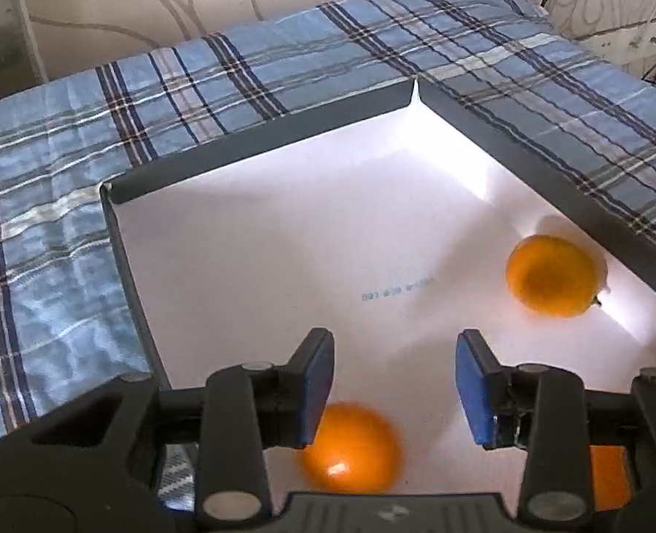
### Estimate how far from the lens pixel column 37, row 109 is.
32.6 cm.

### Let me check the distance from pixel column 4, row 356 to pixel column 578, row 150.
32.4 cm.

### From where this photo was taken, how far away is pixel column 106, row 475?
6.9 cm.

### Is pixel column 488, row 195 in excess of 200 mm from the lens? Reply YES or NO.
YES.

